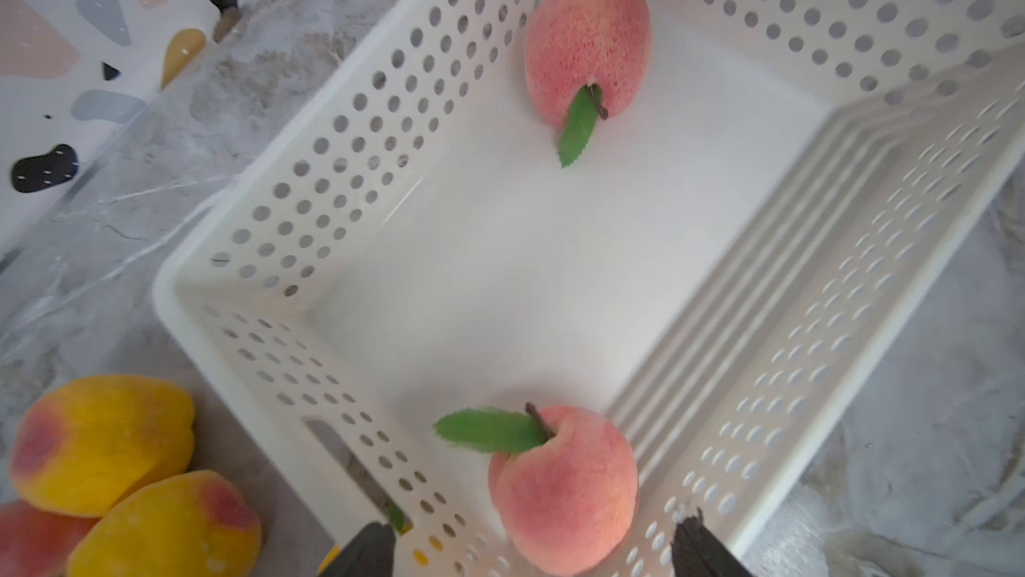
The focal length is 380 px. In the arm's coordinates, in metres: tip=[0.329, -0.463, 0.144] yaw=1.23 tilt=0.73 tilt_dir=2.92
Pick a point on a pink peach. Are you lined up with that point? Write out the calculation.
Pink peach: at (564, 490)
Where the gripper would land if it went straight down: (548, 501)
Gap right in the image ~ 0.006 m
Gap up in the image ~ 0.003 m
Image right, in the arm's axes = (cos(yaw), sin(yaw)) = (cos(1.23), sin(1.23)) = (0.334, 0.942)
Image up, in the arm's axes = (-sin(yaw), cos(yaw)) = (-0.942, 0.334)
Move = gap right * image right + gap up * image up = 0.006 * (0.334, 0.942) + 0.003 * (-0.942, 0.334) = (-0.001, 0.007) m
Target = tip + move = (0.329, -0.463) + (-0.001, 0.007) = (0.328, -0.456) m
Distance to move = sqrt((-0.001)**2 + 0.007**2) = 0.007 m
Lined up (within 0.02 m)? 0.007 < 0.02, so yes
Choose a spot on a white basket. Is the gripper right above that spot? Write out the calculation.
White basket: at (651, 285)
Where the gripper would land if it went straight down: (548, 501)
Gap right in the image ~ 0.058 m
Gap up in the image ~ 0.101 m
Image right, in the arm's axes = (cos(yaw), sin(yaw)) = (cos(1.23), sin(1.23)) = (0.334, 0.942)
Image up, in the arm's axes = (-sin(yaw), cos(yaw)) = (-0.942, 0.334)
Move = gap right * image right + gap up * image up = 0.058 * (0.334, 0.942) + 0.101 * (-0.942, 0.334) = (-0.076, 0.088) m
Target = tip + move = (0.329, -0.463) + (-0.076, 0.088) = (0.253, -0.375) m
Distance to move = sqrt((-0.076)**2 + 0.088**2) = 0.116 m
Lined up (within 0.02 m)? 0.116 >= 0.02, so no
